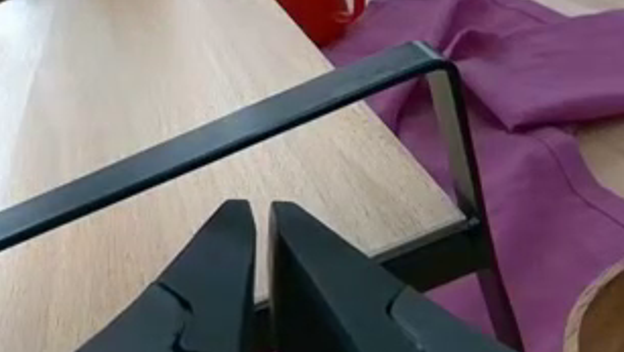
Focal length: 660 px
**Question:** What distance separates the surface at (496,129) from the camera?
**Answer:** 0.37 meters

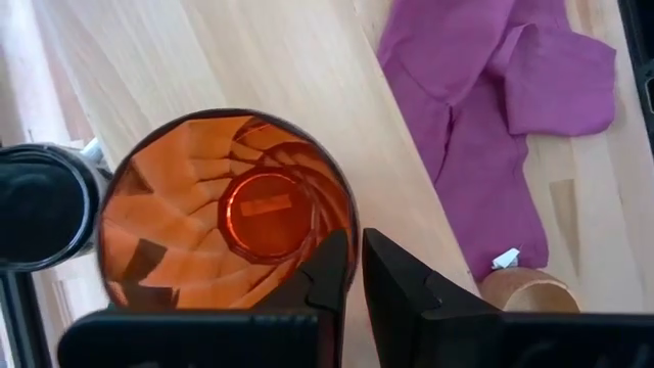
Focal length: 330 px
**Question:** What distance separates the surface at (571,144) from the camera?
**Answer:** 0.38 meters

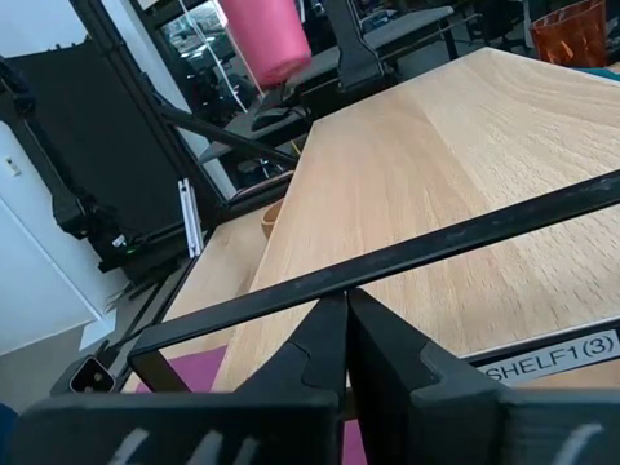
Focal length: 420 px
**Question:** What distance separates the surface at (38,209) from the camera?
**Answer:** 2.83 meters

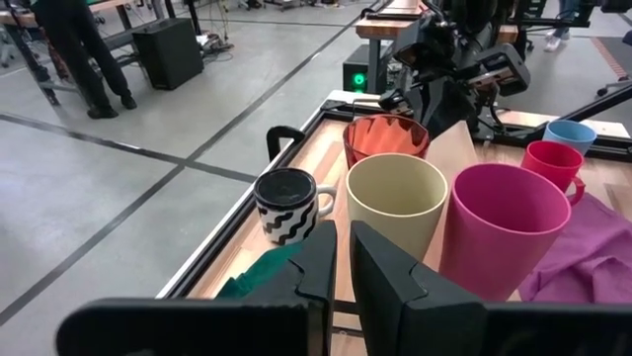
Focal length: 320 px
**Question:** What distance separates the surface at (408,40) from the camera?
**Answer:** 0.38 meters

